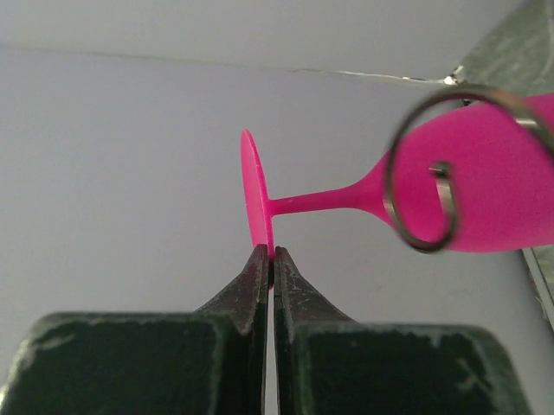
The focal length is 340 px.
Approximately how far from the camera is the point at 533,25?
1.248 feet

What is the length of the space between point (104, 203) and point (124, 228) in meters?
0.029

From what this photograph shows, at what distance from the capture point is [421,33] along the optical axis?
0.413m

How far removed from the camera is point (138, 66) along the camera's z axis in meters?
0.357

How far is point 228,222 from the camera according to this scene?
0.327 m

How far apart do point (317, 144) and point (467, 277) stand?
0.773 ft

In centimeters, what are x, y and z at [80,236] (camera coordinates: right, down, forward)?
(-16.5, 2.2, 28.3)

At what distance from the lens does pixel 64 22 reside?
1.029 feet

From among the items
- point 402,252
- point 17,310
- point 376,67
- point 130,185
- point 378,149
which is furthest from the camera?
point 376,67

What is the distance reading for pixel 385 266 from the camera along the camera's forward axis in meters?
0.364

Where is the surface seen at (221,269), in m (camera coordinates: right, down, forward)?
(-0.050, 0.054, 0.309)

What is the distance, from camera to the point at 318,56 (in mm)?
418

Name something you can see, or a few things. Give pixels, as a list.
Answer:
- pink wine glass [486,187]

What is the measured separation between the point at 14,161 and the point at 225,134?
0.624 ft

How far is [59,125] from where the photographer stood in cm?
31.1

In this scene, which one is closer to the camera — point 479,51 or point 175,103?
point 175,103

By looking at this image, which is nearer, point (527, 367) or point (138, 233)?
point (138, 233)
